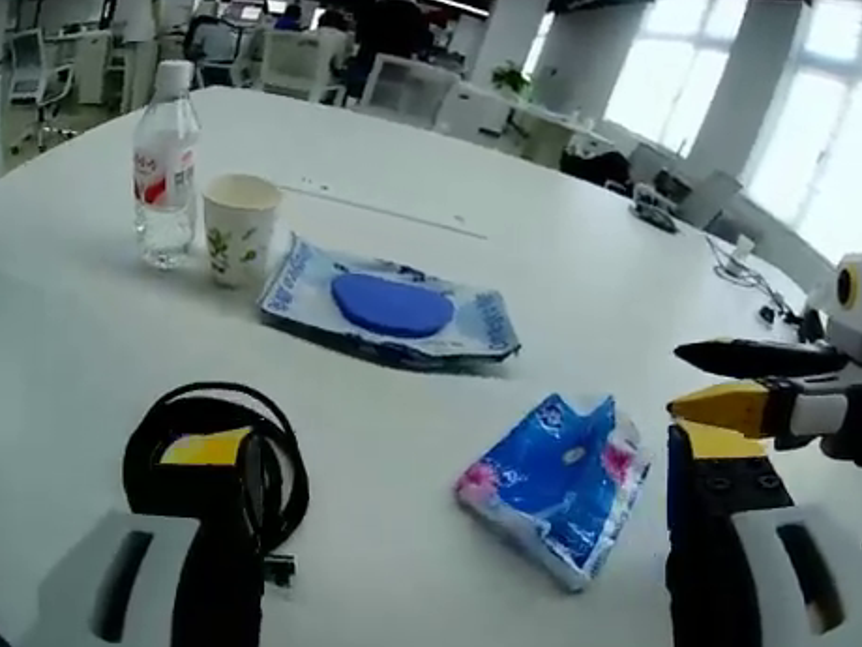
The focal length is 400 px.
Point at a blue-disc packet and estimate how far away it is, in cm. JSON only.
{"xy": [388, 314], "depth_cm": 32.5}
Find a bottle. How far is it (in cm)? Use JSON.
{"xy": [162, 167], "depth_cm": 23.9}
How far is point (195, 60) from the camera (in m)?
2.29
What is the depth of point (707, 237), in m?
1.20
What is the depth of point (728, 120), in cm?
228.4
